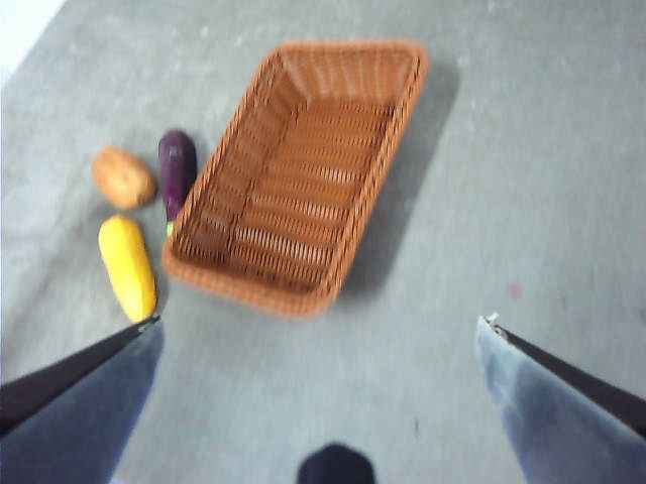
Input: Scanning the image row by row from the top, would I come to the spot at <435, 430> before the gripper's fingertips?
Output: No
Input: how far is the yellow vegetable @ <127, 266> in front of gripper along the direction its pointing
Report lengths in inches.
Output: 13.2 in
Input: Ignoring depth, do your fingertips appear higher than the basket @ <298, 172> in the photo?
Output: No
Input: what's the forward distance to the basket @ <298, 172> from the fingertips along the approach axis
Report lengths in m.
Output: 0.377 m
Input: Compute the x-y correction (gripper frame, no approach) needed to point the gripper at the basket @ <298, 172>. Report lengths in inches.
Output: Left: 1.4 in, down: 1.5 in
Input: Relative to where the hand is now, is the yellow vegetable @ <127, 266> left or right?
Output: Left
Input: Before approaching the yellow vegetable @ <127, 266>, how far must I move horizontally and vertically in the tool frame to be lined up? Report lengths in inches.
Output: Left: 8.6 in, down: 5.2 in
